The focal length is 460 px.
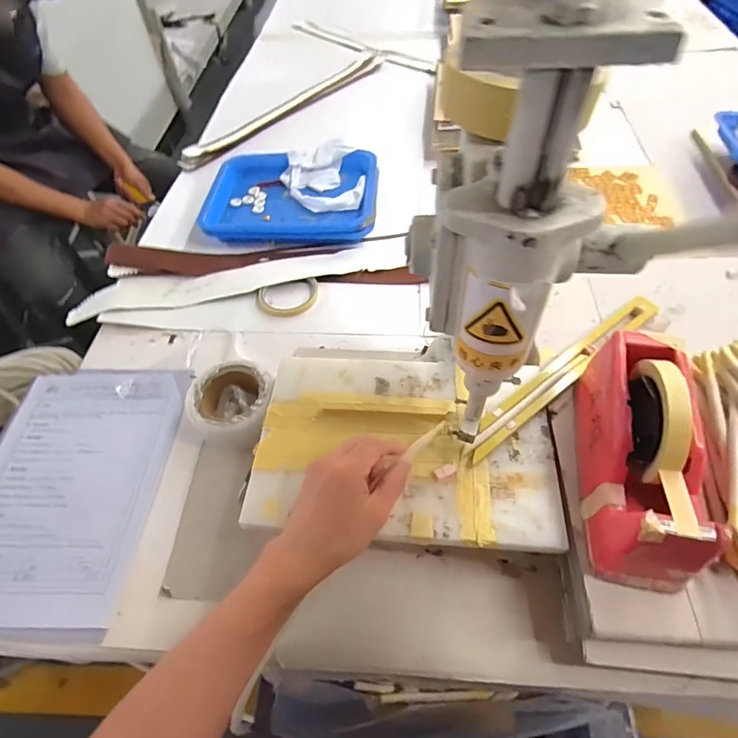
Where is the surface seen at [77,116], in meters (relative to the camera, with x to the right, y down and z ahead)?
(-0.716, -0.621, 1.130)

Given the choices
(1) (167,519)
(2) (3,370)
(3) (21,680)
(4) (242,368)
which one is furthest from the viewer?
(3) (21,680)

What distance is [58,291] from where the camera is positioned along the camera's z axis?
1047 millimetres

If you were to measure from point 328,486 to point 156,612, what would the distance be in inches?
8.81

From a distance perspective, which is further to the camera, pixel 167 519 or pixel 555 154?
pixel 167 519

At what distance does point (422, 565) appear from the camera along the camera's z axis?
0.457 metres

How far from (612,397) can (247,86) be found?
1.118m

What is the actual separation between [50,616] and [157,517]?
0.120m

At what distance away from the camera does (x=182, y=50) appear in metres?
2.108

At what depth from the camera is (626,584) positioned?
1.230ft

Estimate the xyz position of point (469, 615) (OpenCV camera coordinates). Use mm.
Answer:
(95, 233, 435)

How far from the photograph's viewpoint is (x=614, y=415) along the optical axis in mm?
389

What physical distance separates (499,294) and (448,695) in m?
0.496

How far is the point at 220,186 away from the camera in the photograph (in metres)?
0.776

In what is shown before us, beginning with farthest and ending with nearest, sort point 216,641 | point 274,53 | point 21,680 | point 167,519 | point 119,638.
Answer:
point 274,53 > point 21,680 > point 167,519 > point 119,638 > point 216,641

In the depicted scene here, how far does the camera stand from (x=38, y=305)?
1091 millimetres

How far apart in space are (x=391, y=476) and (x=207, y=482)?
22.5 centimetres

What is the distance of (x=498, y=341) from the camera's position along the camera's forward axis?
1.015 feet

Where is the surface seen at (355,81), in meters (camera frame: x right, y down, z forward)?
(-0.029, -0.640, 1.022)

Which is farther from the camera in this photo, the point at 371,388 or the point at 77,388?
the point at 77,388

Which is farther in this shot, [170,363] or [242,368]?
[170,363]

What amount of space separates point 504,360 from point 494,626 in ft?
0.877

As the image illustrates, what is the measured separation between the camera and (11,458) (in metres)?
0.530
